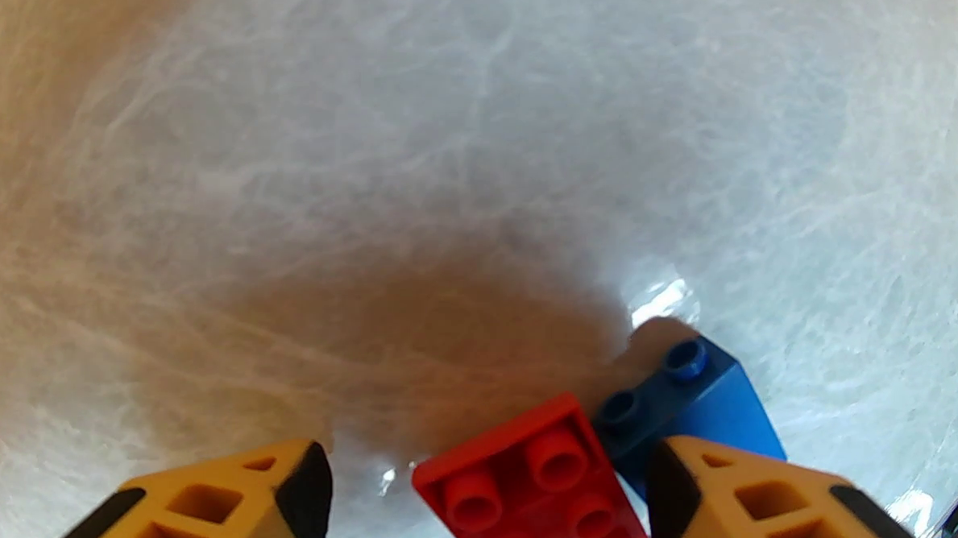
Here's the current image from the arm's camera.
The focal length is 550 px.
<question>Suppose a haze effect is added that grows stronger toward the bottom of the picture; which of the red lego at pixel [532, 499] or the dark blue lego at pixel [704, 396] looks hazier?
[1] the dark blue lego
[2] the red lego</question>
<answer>2</answer>
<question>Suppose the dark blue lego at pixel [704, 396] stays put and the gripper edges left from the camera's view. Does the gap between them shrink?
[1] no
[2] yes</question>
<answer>1</answer>
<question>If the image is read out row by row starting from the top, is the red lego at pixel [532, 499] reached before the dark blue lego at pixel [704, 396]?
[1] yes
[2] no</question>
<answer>2</answer>
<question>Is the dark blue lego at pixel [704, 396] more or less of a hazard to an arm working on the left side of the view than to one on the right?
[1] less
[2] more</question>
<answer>1</answer>
